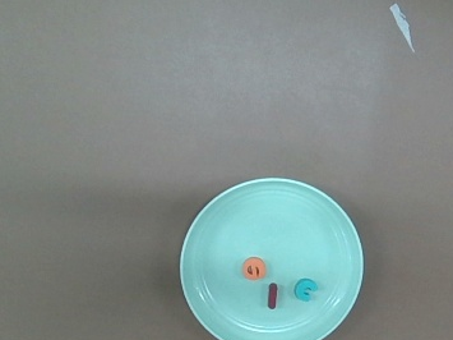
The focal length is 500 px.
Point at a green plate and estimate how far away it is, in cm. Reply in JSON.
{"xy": [260, 215], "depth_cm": 54.5}
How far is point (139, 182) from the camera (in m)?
0.532
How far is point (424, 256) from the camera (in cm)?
57.4
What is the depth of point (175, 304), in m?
0.557
